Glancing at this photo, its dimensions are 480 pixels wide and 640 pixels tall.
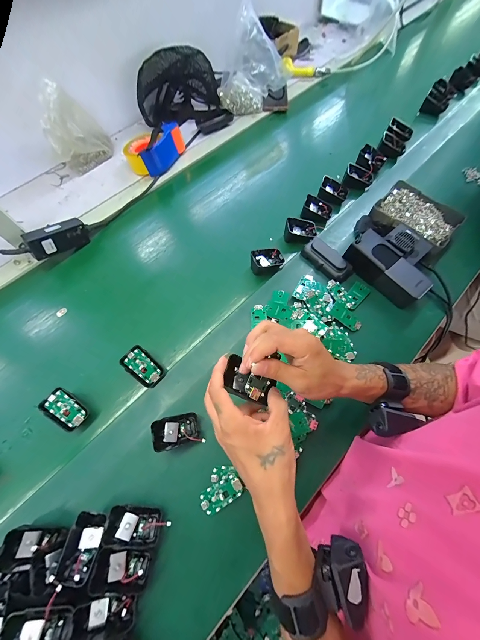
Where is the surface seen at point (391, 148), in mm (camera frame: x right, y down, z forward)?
(391, -443, 651)

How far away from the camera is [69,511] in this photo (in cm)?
37.2

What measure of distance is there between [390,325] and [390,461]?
0.27 meters

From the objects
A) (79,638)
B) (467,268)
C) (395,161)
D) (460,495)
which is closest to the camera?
(460,495)

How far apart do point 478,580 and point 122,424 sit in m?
0.42

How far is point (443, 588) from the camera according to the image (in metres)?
0.17

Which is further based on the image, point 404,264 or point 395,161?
point 395,161

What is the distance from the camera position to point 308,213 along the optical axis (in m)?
0.58

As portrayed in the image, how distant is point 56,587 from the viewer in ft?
0.97

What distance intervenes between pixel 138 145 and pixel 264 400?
2.385 feet

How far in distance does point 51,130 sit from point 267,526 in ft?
2.84

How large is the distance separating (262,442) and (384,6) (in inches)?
56.40

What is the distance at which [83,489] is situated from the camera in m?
0.38

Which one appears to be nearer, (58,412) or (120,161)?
(58,412)

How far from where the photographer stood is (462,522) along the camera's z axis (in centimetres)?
18.6

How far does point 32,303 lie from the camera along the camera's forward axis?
1.891 feet

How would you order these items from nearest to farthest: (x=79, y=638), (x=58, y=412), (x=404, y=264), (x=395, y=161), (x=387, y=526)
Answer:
(x=387, y=526) < (x=79, y=638) < (x=58, y=412) < (x=404, y=264) < (x=395, y=161)

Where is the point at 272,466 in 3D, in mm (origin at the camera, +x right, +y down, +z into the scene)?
(31, 139, 239)

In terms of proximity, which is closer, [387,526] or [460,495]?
[460,495]

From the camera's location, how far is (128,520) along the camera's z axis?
0.34m

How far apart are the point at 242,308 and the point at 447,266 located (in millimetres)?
424

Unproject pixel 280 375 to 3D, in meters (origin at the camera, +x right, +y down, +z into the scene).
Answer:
(0.044, 0.061, 0.279)

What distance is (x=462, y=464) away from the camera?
212 mm
